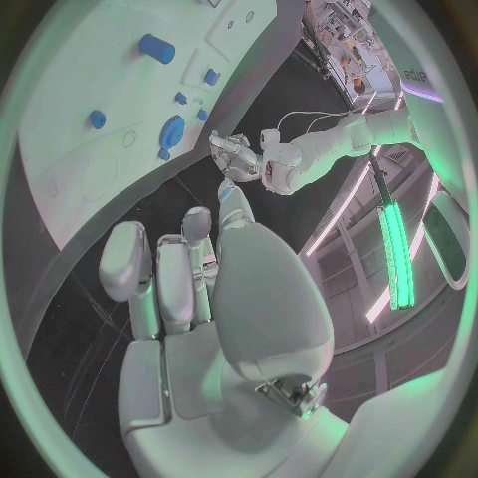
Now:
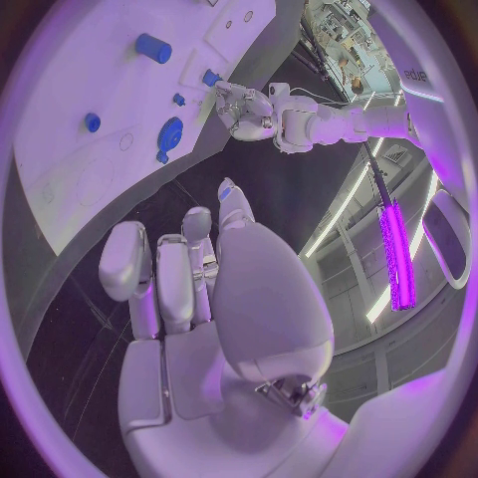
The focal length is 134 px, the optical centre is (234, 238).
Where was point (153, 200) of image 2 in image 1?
[155, 197]
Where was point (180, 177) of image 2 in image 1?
[182, 175]
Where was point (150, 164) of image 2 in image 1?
[153, 161]
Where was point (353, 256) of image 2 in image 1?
[353, 255]
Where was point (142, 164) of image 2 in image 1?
[145, 161]
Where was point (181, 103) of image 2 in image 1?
[183, 101]
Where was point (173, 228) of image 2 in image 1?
[174, 226]
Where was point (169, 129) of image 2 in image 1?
[171, 127]
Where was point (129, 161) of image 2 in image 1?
[132, 158]
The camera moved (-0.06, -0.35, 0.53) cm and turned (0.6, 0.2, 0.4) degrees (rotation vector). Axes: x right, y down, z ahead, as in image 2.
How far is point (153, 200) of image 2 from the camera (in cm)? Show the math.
Match in image 1: (155, 197)
Lens distortion: too large to triangulate
Depth ≈ 67.6 cm
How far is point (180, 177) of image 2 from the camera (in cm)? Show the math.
Match in image 1: (182, 175)
Lens distortion: too large to triangulate
Depth ≈ 86.0 cm
